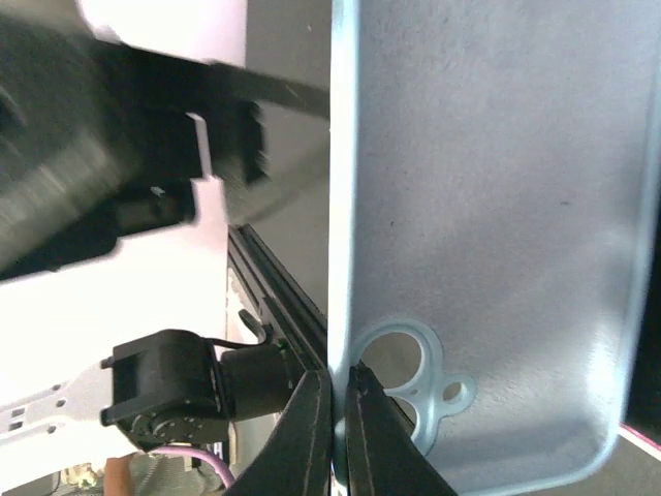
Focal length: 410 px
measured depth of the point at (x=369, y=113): 84 millimetres
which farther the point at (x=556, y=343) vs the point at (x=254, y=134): the point at (x=254, y=134)
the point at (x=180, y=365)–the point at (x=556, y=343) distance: 284 millimetres
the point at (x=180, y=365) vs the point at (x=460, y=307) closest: the point at (x=460, y=307)
